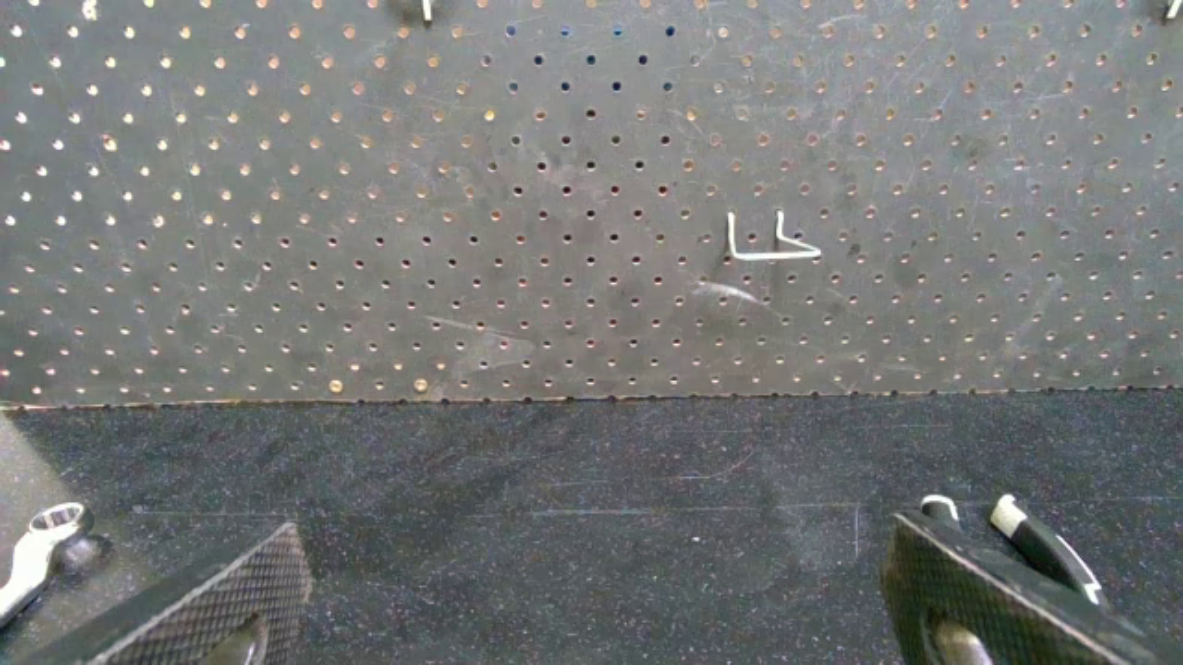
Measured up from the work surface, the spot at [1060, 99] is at 17.3 cm.
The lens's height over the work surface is 23.6 cm.
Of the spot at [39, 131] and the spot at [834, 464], the spot at [39, 131] is higher.
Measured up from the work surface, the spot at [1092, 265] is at 8.3 cm.
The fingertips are 15.4 cm off the work surface.
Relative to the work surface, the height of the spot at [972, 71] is 18.7 cm.
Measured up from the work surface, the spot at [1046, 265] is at 8.3 cm.
